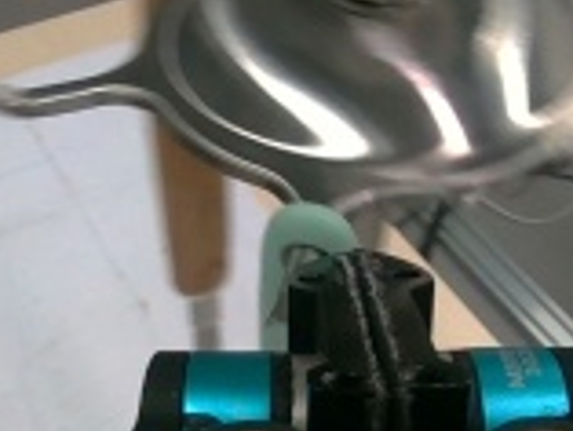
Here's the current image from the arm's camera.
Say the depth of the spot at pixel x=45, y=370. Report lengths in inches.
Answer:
21.4
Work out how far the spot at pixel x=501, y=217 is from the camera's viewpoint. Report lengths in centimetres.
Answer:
156.7
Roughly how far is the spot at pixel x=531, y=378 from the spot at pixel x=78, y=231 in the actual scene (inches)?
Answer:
22.9
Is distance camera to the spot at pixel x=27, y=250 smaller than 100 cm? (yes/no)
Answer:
yes
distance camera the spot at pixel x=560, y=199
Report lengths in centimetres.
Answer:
160.3
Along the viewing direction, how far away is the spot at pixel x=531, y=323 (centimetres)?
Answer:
137.6
